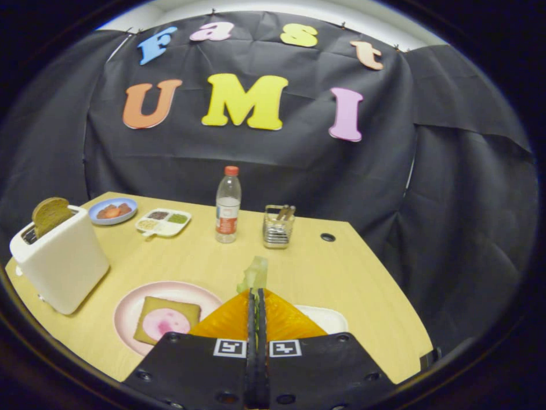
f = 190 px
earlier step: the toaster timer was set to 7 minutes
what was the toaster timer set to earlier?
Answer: 7 minutes
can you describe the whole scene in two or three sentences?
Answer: a fisheye view shows a light wooden table with a white toaster, a clear bottle with a red cap, a few dishes of food and a clear container. a gripper with orange fingers reaches in from the bottom, holding something pale green near a plate with bread and a round pink slice. behind the table hangs a black curtain with colorful letters on it.
What distance separates the blue plate near (112,211) from the white tray near (326,317)? Roughly is fine.
Answer: 0.74 m.
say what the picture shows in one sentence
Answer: a gripper with orange fingers is working over a wooden table set with food and kitchen items, in front of a black curtain with colorful letters.
Which one's further back, the white divided dish near (163,222) or the wooden table near (352,273)?
Answer: The white divided dish.
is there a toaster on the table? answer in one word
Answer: yes
